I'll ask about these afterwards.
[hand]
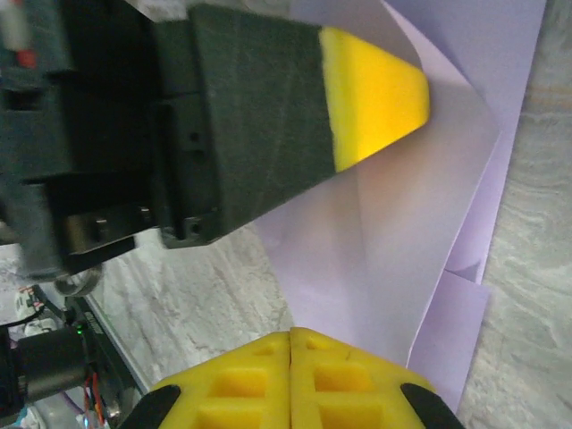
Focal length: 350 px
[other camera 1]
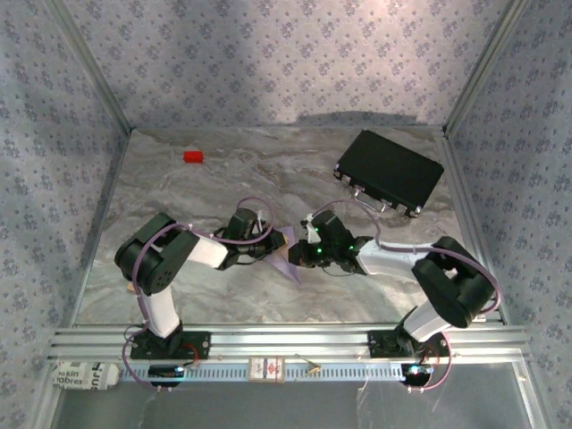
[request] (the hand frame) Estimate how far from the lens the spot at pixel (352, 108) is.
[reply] I'd say 86 mm.
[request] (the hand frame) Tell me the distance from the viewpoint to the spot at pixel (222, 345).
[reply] Maybe 204 mm.
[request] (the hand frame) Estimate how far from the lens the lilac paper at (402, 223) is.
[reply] 120 mm.
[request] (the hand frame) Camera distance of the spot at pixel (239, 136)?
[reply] 89 mm from the camera.
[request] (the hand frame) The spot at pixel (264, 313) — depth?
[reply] The spot at pixel (264, 313) sits about 176 mm away.
